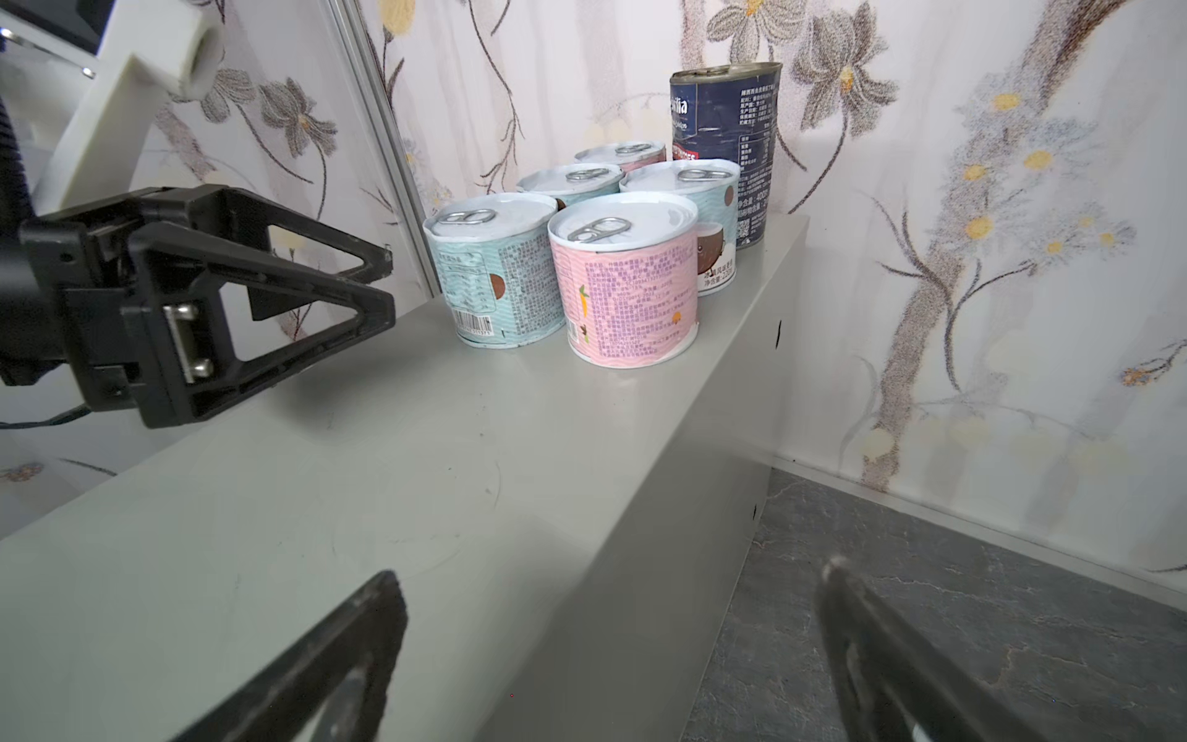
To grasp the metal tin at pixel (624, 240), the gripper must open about 2.7 inches.
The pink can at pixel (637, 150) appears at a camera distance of 13.8 inches.
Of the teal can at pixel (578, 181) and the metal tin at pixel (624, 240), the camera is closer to the metal tin.
